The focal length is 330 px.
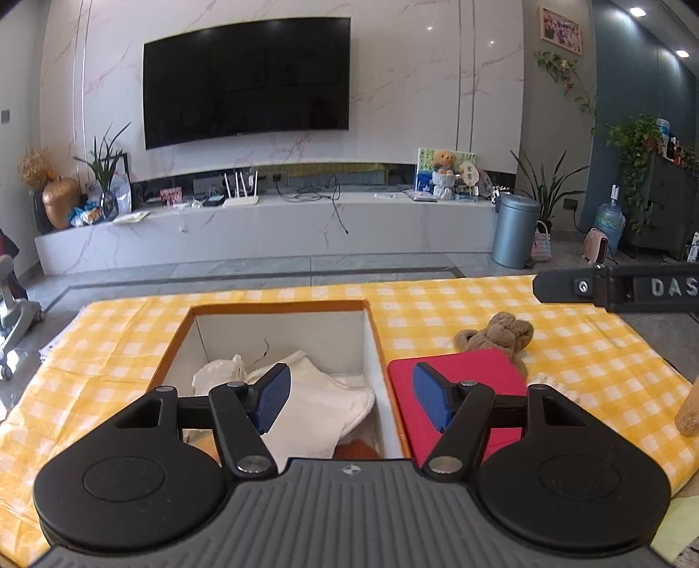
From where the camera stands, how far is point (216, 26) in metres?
1.223

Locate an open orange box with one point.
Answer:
(376,332)

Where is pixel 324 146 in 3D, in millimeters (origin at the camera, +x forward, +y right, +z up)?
(1754, -154, 842)

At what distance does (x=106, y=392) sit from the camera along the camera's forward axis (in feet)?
1.162

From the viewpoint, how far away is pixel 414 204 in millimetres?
1731

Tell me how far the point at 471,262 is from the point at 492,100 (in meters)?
1.072

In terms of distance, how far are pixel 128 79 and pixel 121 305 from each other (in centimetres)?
176.3

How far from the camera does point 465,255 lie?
1864 mm

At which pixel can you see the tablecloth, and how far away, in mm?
(589, 349), 454 mm

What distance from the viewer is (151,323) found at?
51.1 cm

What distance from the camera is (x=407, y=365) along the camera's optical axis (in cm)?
27.0

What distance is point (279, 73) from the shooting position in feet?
4.691

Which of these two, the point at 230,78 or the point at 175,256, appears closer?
the point at 230,78

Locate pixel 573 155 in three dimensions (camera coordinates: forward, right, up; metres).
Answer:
(1.882, 1.666, 1.029)

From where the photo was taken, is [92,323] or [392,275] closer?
[92,323]

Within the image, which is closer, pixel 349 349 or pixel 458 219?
pixel 349 349

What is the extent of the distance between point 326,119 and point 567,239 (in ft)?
6.663

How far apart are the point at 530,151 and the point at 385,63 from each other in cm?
113.5

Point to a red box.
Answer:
[458,376]

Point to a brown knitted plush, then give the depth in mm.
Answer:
(496, 334), 415 mm

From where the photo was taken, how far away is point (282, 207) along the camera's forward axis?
165.8 cm
